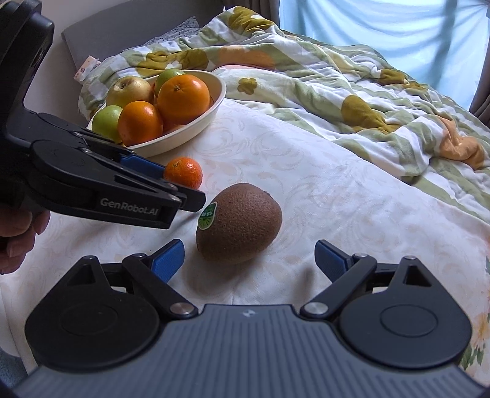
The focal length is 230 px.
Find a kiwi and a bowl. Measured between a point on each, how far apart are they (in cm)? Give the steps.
Kiwi: at (242, 220), depth ≈ 14.0 cm
Bowl: at (172, 140), depth ≈ 21.5 cm
Offset across the image ≈ 9.8 cm
Depth offset = 21.5 - 14.0 = 7.5 cm
Distance = √(offset across the image² + depth offset²) = √(9.8² + 7.5²) = 12.3 cm
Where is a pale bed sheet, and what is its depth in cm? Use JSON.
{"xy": [334, 197], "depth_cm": 18.8}
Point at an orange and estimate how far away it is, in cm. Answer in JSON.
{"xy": [140, 123], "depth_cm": 20.2}
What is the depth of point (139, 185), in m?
0.108
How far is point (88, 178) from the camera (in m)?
0.078
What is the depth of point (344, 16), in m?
0.959
